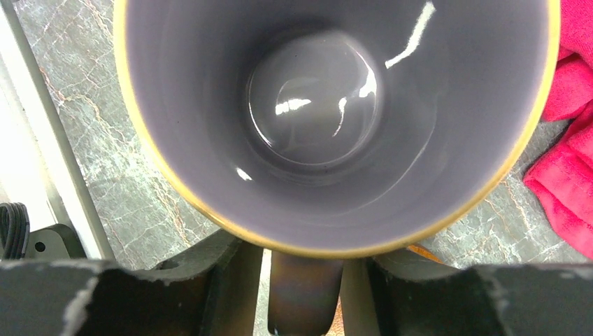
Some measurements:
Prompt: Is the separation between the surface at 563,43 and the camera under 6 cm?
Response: no

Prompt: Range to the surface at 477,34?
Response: roughly 7.8 cm

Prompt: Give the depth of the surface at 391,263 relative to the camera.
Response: roughly 7.4 cm

